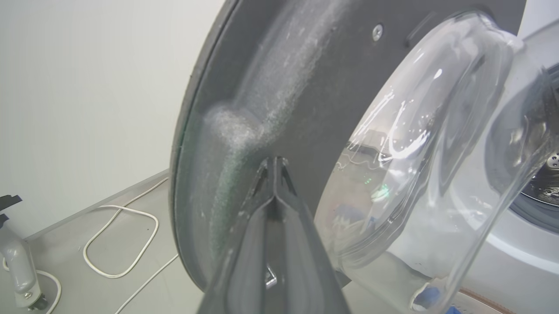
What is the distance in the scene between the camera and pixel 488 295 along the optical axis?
479mm

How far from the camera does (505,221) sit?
0.42 meters

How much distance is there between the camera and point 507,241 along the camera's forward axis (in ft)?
1.39

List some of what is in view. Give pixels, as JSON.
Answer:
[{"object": "door", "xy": [306, 87]}, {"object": "white cable", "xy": [122, 244]}]

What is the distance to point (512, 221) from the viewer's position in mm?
409

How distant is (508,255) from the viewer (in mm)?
421

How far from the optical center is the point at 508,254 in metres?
0.42
